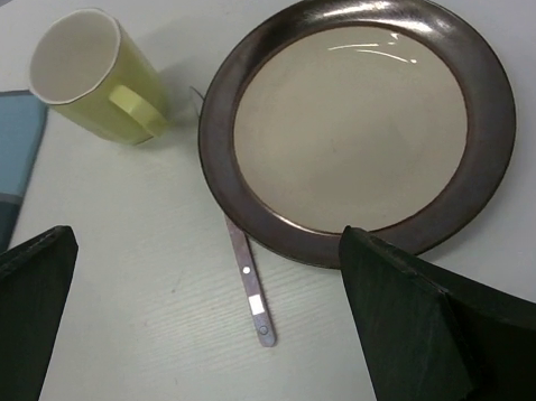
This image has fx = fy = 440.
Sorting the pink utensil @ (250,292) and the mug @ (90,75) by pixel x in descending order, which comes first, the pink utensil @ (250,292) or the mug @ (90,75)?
the pink utensil
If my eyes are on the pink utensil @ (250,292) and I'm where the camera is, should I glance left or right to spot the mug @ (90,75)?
left
